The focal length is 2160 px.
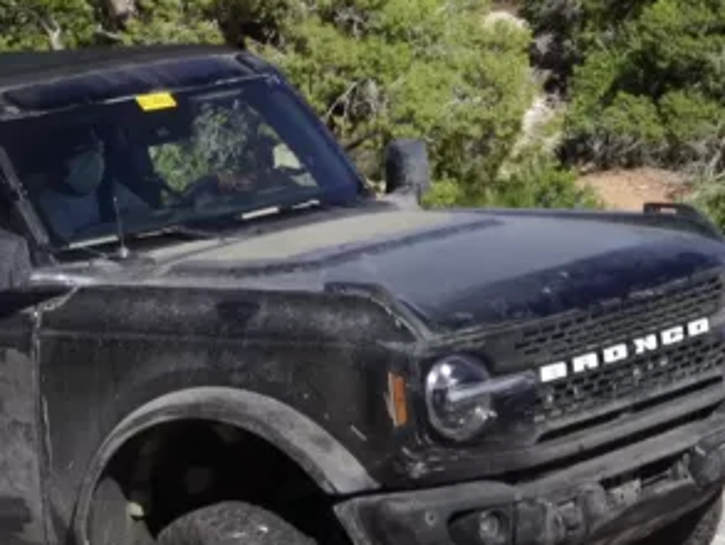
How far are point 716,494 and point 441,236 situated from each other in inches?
48.2

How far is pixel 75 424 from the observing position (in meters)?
5.49

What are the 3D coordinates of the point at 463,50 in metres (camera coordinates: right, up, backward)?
(1.31, 2.86, -28.01)

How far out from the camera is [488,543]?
201 inches

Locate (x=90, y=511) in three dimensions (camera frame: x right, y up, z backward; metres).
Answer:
(-0.70, -0.61, -5.51)

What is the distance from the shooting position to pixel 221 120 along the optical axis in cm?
651

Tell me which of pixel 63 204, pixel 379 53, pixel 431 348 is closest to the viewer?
pixel 431 348

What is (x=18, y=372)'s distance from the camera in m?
5.59

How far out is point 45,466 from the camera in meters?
5.57

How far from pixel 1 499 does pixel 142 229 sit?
0.84 m

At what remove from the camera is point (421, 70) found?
27.2 m

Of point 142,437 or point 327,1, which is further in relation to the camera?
point 327,1

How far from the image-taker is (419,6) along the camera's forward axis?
91.8ft

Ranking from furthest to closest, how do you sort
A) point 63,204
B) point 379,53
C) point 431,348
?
point 379,53 → point 63,204 → point 431,348

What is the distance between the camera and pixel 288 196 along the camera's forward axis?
21.2ft

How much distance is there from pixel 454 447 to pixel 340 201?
1.69 meters

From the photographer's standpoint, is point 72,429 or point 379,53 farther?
point 379,53

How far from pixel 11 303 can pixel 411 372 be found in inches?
48.4

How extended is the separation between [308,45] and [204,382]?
22172mm

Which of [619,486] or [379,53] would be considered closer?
[619,486]

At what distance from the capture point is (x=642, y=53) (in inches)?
1363

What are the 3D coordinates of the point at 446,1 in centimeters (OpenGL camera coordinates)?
(112, 361, -2889)

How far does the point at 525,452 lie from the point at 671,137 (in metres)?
28.4
